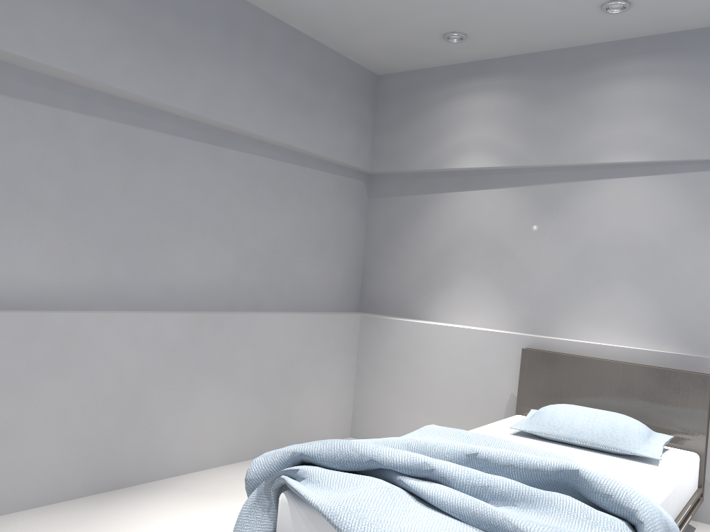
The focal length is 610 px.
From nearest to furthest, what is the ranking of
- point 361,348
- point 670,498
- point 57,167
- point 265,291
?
1. point 670,498
2. point 57,167
3. point 265,291
4. point 361,348

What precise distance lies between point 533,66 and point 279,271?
85.3 inches

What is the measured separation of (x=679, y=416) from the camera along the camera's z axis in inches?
128

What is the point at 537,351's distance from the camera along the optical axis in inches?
148

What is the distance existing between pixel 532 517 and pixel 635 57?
9.50 feet

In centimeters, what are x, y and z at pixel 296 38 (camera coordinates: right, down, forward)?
(-38, -148, 399)

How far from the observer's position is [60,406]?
2.89 metres

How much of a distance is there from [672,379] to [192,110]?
2.98 metres

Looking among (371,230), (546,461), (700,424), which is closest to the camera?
(546,461)

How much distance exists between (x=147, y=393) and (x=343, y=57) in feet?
8.72

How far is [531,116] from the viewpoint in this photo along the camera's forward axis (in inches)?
159

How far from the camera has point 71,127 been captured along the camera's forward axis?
9.73 ft

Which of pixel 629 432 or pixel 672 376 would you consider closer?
pixel 629 432

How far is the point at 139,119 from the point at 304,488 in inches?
85.5

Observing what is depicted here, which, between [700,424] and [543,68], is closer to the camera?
[700,424]

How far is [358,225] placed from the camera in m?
4.81

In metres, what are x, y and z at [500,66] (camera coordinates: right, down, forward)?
(0.99, -1.36, 4.18)

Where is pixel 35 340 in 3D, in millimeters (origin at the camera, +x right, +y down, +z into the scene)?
(-1447, 338, 2787)

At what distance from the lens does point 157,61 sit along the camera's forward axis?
3.15m

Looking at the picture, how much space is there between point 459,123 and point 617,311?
1.66m

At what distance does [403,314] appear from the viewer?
4.63 m

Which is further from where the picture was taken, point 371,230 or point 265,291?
point 371,230

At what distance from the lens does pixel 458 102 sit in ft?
14.3
